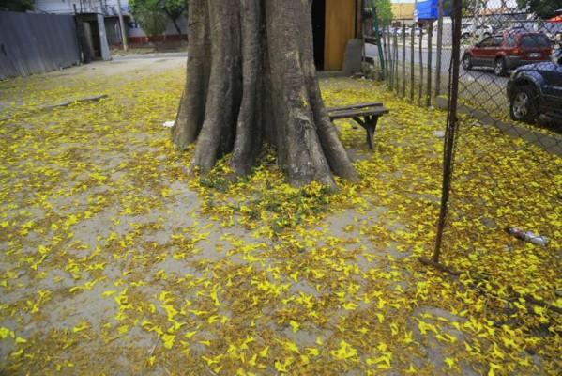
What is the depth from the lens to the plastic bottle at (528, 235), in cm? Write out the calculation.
Edge pixels: (504, 229), (547, 242)
Physical size parallel to the image plane ≈ 42.0 cm
Size in the image = √((547 − 504)² + (242 − 229)²) = 45 px
Focal length ≈ 400 px
Depth = focal length × physical size / size in the image = 400 × 42.0 / 45 = 373.3 cm
